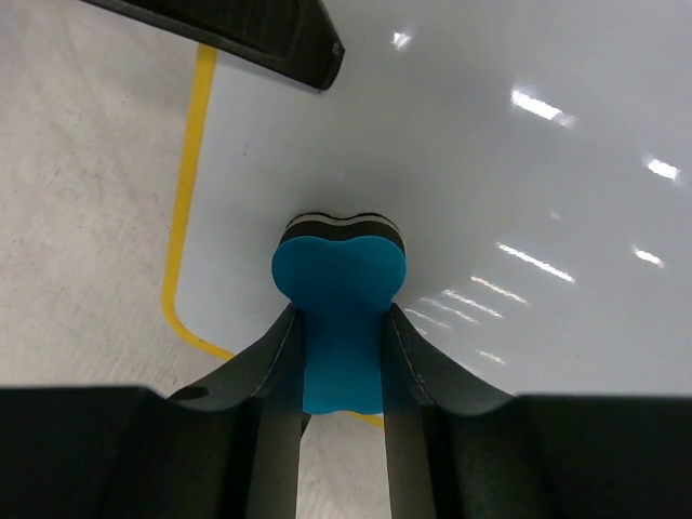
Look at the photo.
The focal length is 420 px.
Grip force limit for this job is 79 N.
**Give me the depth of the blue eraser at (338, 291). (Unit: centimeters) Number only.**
13.5

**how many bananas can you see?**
There are zero bananas in view.

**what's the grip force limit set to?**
The grip force limit is 79 N.

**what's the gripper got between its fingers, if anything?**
a blue bone-shaped eraser

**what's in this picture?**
A wrist-camera view of dark gripper fingers around a blue eraser-like object over a glossy white surface with a yellow edge, with a black object near the top.

